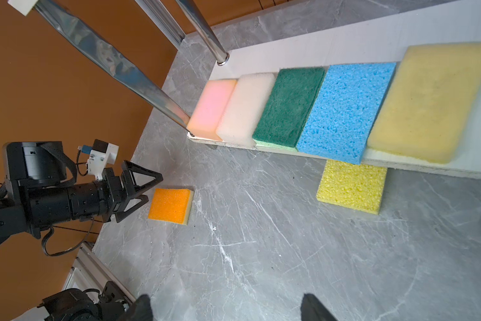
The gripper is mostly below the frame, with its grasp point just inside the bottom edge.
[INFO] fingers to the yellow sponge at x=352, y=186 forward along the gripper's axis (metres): 0.197
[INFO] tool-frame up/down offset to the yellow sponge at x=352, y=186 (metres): down by 0.051
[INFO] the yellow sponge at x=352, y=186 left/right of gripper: right
